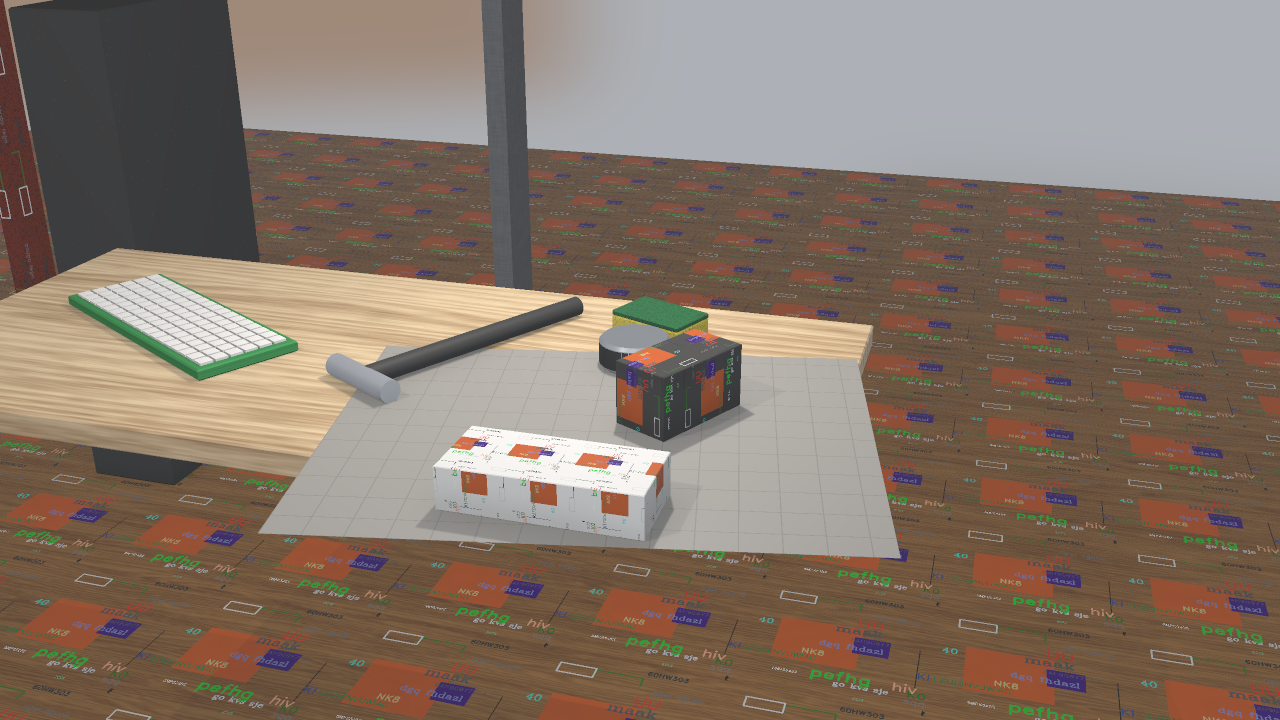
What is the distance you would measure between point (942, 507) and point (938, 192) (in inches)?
110.52

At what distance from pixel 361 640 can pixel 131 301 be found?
1.002 metres

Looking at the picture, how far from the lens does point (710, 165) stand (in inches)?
230.64

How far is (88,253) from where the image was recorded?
2.796 m

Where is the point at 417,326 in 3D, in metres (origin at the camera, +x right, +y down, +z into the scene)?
(-0.284, -0.043, 1.597)

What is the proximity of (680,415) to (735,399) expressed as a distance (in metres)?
0.092

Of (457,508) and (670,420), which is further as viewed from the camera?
(670,420)

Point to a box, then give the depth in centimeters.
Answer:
(678, 384), 128.4 centimeters

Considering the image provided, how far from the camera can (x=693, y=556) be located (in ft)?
8.839

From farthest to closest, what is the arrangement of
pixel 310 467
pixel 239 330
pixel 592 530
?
pixel 239 330, pixel 310 467, pixel 592 530

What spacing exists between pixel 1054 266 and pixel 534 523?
12.280 feet

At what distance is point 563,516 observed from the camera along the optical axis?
3.692ft

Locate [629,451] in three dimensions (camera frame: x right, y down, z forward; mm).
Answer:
(-10, 86, 1172)

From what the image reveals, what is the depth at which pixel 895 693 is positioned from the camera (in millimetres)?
2265

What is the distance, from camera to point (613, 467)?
1.143 meters

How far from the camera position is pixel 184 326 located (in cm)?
155.0

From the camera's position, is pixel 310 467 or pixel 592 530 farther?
pixel 310 467

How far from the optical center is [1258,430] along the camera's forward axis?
128.37 inches
